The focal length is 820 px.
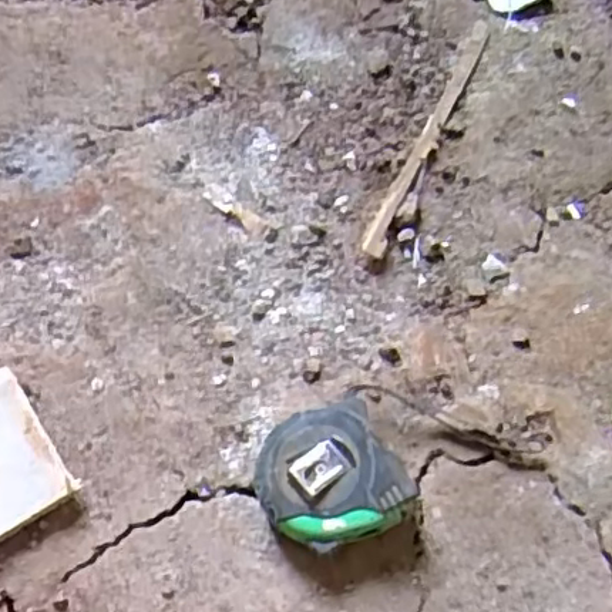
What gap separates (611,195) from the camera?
522mm

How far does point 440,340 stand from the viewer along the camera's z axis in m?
0.475

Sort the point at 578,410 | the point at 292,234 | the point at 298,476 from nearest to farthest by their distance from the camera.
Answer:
the point at 298,476 → the point at 578,410 → the point at 292,234

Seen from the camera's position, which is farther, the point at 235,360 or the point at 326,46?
the point at 326,46

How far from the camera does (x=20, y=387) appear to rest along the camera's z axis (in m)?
0.439

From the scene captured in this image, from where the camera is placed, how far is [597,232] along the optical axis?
50.9 centimetres

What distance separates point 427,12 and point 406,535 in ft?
1.180

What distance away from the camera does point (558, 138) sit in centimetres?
53.6

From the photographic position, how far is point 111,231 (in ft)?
1.621

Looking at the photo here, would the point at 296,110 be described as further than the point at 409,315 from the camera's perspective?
Yes

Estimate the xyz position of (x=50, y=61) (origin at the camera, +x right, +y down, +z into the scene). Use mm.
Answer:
(-169, -161, 541)

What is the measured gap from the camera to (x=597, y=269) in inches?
19.53

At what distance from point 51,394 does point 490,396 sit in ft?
0.796

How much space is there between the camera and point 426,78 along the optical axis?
0.555 meters

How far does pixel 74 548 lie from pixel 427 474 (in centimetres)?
18.7

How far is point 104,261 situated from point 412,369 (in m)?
0.192

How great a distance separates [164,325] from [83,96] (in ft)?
0.563

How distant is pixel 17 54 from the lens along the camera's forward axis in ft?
1.779

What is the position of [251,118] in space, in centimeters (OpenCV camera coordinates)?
(-3.6, -12.4, 54.6)

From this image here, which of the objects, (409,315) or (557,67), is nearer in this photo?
(409,315)

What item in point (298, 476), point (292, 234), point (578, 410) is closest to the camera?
point (298, 476)

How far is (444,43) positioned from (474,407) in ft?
0.869

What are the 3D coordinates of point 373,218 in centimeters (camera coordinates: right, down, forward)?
(4.2, -5.4, 51.2)
